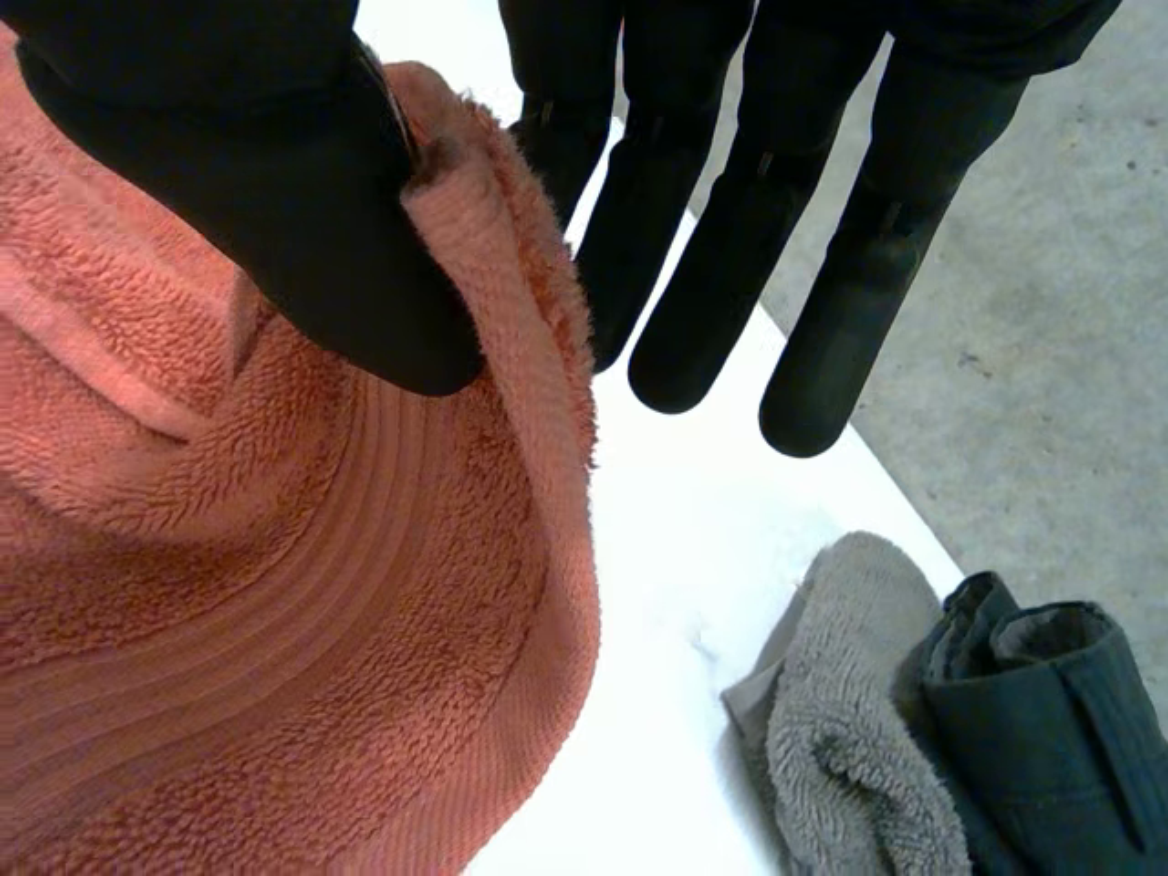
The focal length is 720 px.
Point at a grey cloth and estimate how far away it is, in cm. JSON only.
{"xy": [862, 803], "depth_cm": 24.6}
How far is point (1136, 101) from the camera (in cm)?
50.0
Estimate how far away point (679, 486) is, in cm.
37.4
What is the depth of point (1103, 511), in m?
0.591
